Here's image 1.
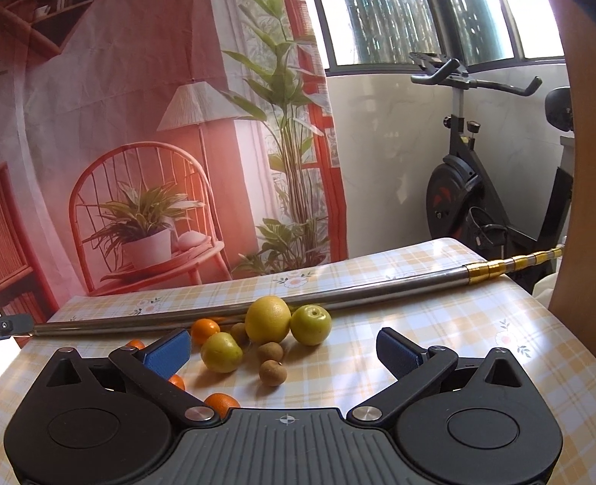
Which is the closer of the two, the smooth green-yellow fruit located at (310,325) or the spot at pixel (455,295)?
The smooth green-yellow fruit located at (310,325)
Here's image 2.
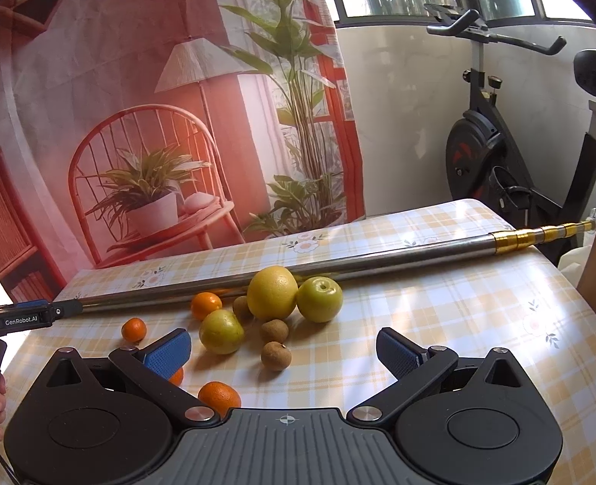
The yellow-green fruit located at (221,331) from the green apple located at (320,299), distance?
10.2 cm
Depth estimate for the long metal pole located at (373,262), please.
32.2 cm
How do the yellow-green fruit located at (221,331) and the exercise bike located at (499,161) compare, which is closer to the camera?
The yellow-green fruit
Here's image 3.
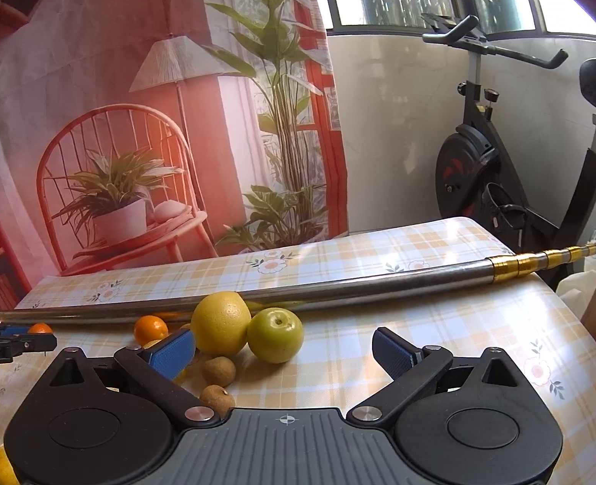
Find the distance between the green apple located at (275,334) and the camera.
21.3 cm
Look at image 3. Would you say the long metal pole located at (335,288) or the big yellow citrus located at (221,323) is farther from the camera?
The long metal pole
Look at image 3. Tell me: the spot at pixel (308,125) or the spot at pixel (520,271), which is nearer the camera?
The spot at pixel (520,271)
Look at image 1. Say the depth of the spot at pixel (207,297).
46.8 cm
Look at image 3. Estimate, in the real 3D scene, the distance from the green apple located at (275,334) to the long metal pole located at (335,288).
8.2 cm
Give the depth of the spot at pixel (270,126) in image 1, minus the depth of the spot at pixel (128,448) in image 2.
78.8 cm
